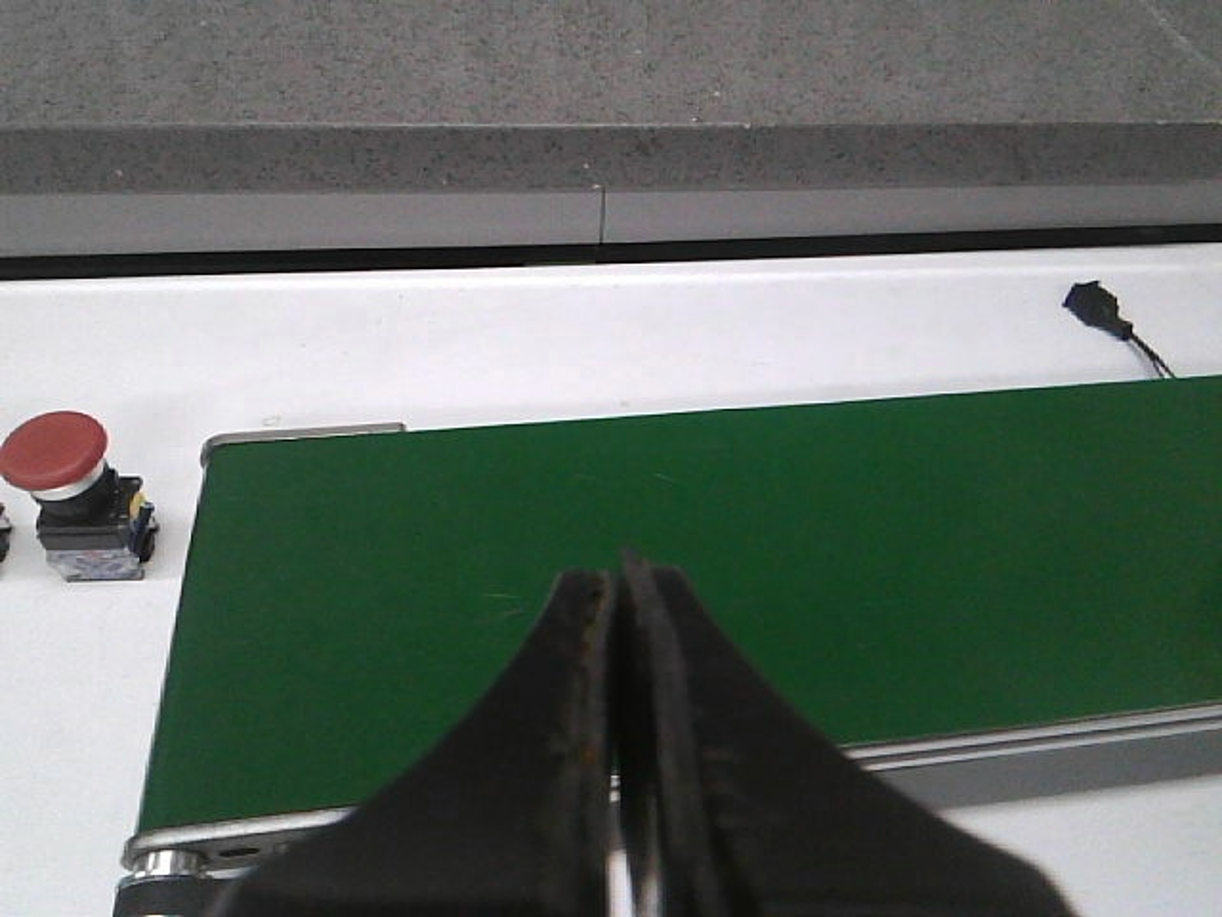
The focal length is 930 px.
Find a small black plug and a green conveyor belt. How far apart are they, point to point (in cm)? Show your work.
Small black plug: pixel (1089, 300), depth ≈ 55.7 cm
Green conveyor belt: pixel (995, 558), depth ≈ 35.8 cm
Gap across the image ≈ 18.3 cm
Depth gap = 55.7 - 35.8 = 19.9 cm
Distance = sqrt(gap across the image^2 + depth gap^2) = sqrt(18.3^2 + 19.9^2) = 27.0 cm
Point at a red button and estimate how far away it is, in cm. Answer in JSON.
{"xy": [58, 447], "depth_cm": 36.4}
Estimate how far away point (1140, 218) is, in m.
0.61
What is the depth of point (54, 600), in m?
0.40
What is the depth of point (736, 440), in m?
0.39
